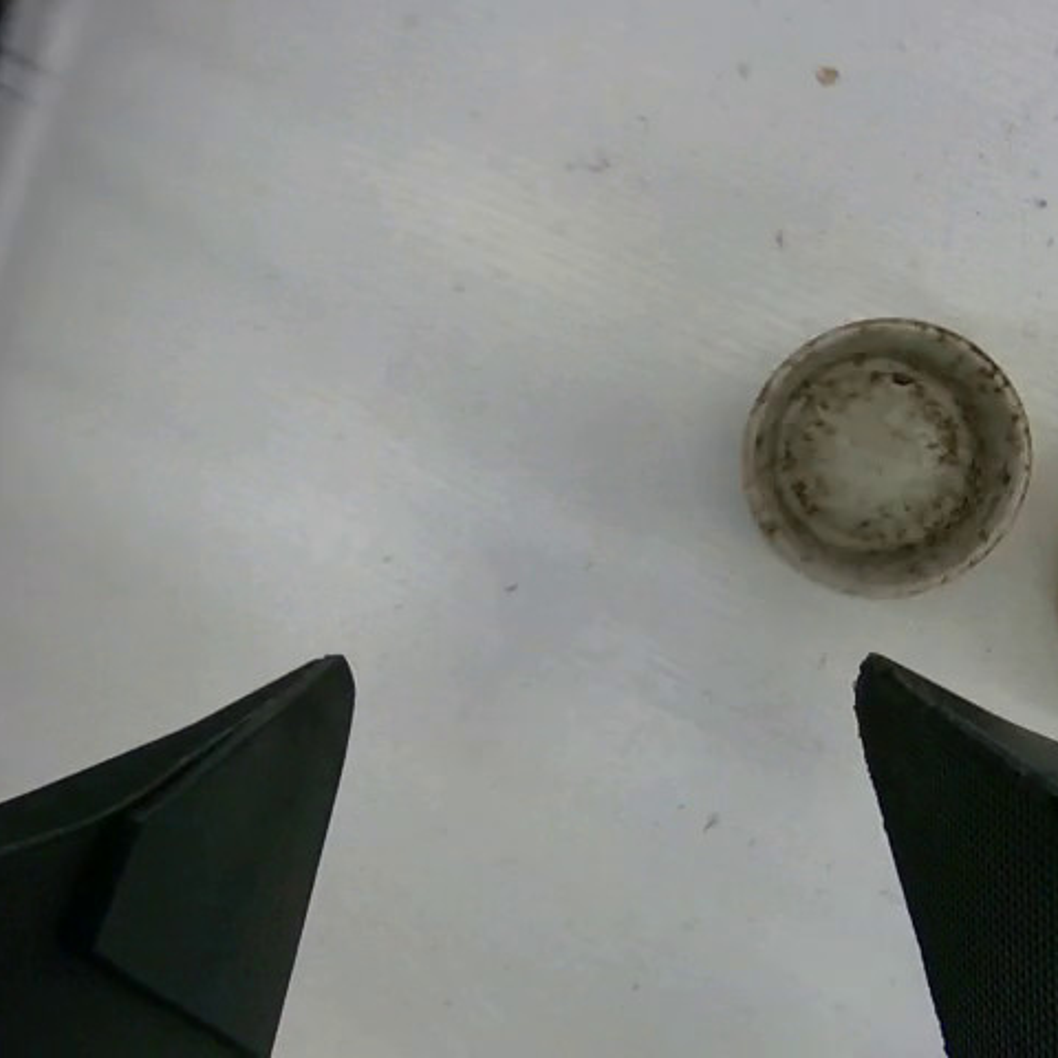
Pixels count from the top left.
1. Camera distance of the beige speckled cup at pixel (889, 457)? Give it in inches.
9.6 inches
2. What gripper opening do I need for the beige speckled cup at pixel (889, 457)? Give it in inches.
2.7 inches
